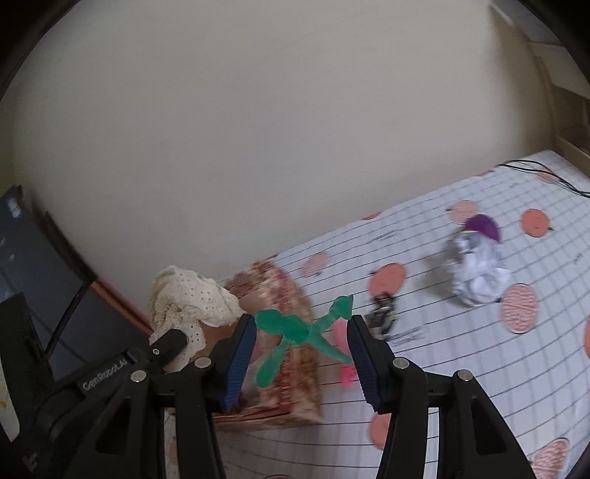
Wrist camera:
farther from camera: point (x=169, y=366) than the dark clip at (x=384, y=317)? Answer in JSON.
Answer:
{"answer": false}
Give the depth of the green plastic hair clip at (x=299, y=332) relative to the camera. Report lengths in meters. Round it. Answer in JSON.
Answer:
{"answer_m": 0.13}
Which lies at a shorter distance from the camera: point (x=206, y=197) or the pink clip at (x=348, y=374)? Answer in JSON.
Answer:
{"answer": "pink clip at (x=348, y=374)"}
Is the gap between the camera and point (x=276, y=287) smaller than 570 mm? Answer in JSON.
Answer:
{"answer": true}
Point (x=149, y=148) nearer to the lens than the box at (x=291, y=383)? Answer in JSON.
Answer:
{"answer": false}
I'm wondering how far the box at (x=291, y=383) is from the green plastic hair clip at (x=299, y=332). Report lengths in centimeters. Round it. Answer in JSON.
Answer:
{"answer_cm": 14}
